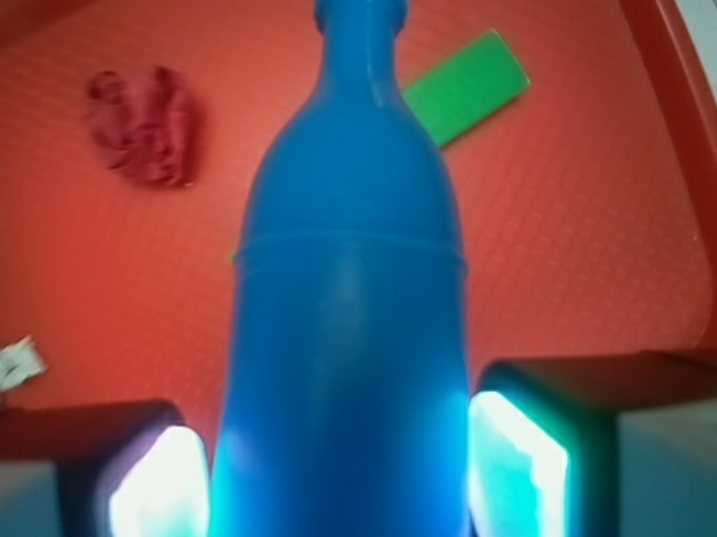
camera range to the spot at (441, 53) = 20 centimeters
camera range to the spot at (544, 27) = 20 centimeters
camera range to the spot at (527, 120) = 20 centimeters
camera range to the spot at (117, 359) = 20 centimeters
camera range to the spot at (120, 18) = 19 centimeters
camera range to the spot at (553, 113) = 20 centimeters
